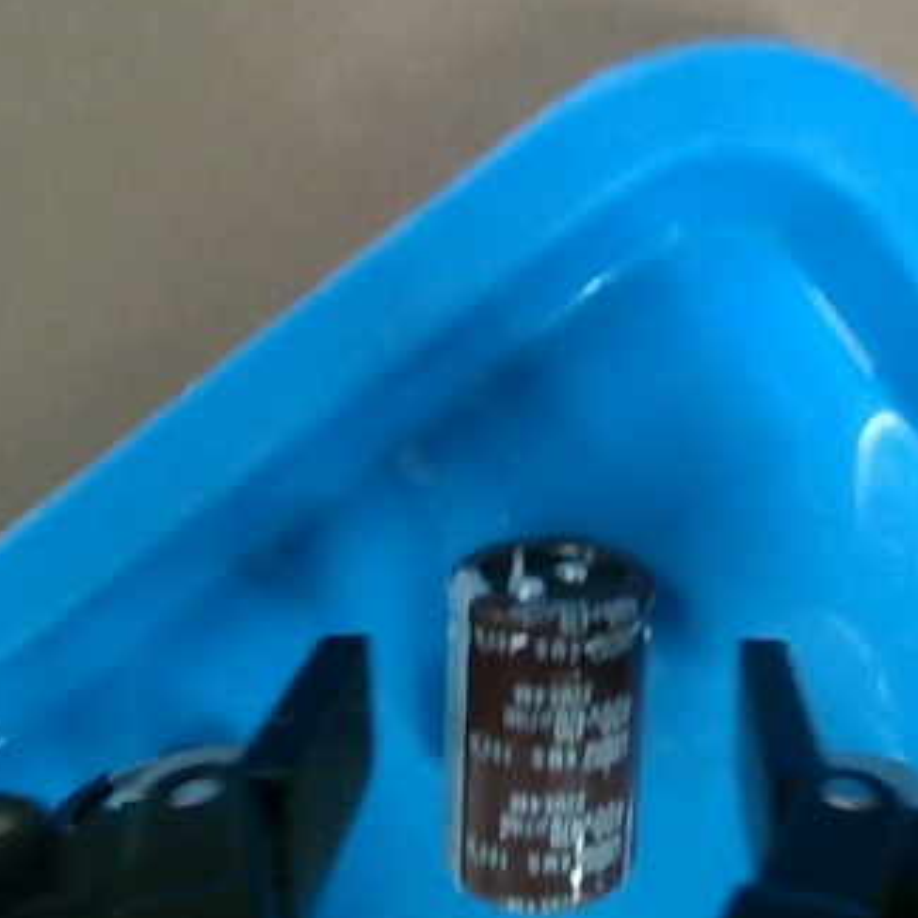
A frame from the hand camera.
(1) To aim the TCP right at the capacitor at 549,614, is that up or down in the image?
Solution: up
